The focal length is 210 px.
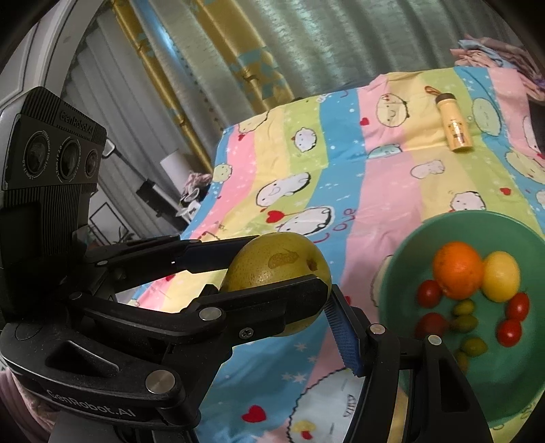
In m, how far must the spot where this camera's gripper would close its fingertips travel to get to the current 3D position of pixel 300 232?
0.235

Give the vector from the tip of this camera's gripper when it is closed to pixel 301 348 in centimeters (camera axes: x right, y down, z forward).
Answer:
(3.4, 9.7, 8.6)

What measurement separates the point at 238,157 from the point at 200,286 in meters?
0.509

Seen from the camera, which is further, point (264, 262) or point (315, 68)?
point (315, 68)

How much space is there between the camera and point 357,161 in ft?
1.608

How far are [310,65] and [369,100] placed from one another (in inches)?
20.00

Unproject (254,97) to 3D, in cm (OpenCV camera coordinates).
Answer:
(-8.5, -70.7, 93.4)

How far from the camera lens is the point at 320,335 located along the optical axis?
0.215 m

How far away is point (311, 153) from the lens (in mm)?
594

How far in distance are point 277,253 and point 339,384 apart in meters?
0.154

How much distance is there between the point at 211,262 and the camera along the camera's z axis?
0.125 m

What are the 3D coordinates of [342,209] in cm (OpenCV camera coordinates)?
(12.9, -4.3, 36.2)

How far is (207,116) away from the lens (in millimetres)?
1047

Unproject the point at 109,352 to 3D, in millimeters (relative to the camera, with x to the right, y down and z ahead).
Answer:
(-40, 29, 34)

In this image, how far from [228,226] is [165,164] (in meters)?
0.938

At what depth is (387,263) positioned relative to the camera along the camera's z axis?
8.45 inches

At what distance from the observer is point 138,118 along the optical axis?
46.46 inches

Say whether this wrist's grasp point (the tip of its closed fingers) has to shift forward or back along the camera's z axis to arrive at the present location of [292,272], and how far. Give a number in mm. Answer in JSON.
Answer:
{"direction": "back", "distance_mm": 41}

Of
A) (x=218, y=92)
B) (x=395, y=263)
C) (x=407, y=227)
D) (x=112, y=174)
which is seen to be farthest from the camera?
(x=112, y=174)

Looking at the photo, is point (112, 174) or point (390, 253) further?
point (112, 174)

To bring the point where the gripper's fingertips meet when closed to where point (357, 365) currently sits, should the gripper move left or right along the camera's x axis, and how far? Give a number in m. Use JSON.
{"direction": "right", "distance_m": 0.030}

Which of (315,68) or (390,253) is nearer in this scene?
(390,253)

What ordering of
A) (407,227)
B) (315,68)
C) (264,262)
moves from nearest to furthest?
(264,262) → (407,227) → (315,68)

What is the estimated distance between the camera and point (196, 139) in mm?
1166

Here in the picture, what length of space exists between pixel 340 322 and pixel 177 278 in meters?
0.430

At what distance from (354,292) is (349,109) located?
1.649ft
